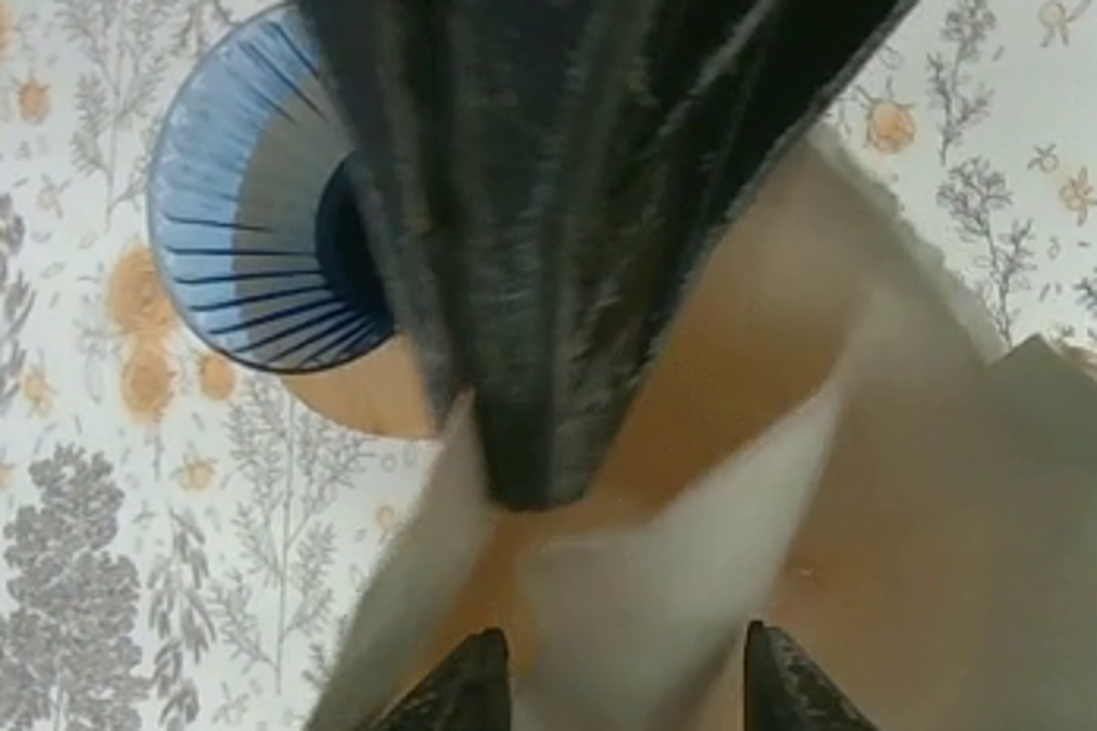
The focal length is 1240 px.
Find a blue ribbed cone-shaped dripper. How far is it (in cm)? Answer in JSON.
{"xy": [260, 241], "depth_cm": 34.4}
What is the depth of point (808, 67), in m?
0.106
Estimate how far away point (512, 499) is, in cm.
11.7
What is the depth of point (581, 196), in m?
0.083
